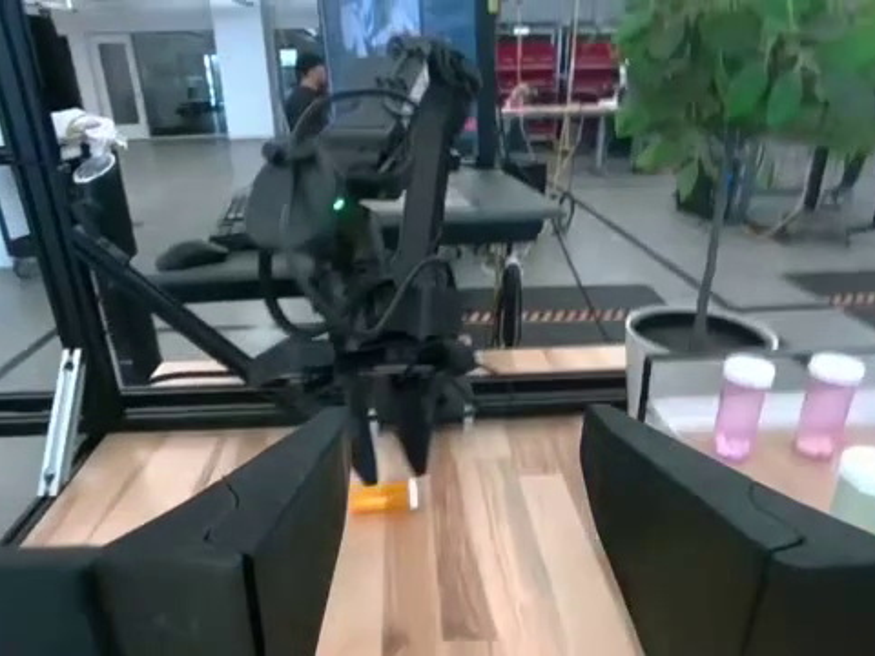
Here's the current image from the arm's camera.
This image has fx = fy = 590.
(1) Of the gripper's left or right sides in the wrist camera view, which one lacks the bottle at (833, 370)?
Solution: Left.
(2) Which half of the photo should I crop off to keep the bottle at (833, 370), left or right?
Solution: Left.
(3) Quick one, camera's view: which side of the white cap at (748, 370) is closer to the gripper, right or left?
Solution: Left.
